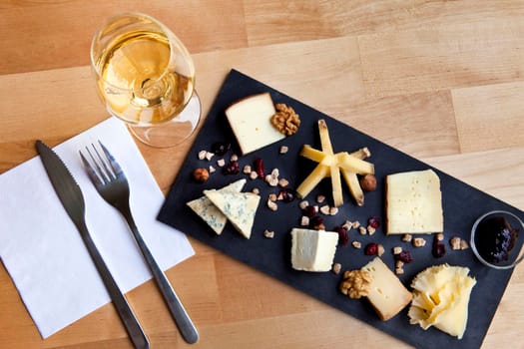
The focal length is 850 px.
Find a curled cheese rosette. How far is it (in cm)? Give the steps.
Location: (442, 298)
Endpoints: (437, 327), (447, 264)
Apparent size = √((447 - 437)² + (327 - 264)²) = 64 px
Real size ≈ 5.6 cm
Depth = focal length · real size / apparent size = 850 · 5.6 / 64 = 74.4 cm
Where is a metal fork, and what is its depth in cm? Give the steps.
Location: (119, 200)
Endpoints: (91, 145), (195, 342)
Apparent size = √((195 - 91)² + (342 - 145)²) = 223 px
Real size ≈ 19.8 cm
Depth = focal length · real size / apparent size = 850 · 19.8 / 223 = 75.5 cm
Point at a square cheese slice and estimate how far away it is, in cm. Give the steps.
Location: (414, 202)
Endpoints: (413, 172), (414, 232)
Apparent size = √((414 - 413)² + (232 - 172)²) = 60 px
Real size ≈ 5.5 cm
Depth = focal length · real size / apparent size = 850 · 5.5 / 60 = 77.9 cm
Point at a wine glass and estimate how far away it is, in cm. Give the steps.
Location: (146, 79)
Endpoints: (113, 17), (180, 142)
Apparent size = √((180 - 113)² + (142 - 17)²) = 142 px
Real size ≈ 11.5 cm
Depth = focal length · real size / apparent size = 850 · 11.5 / 142 = 68.8 cm
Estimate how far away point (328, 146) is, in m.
0.76
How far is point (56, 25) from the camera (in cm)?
77.3
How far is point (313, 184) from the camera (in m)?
0.76
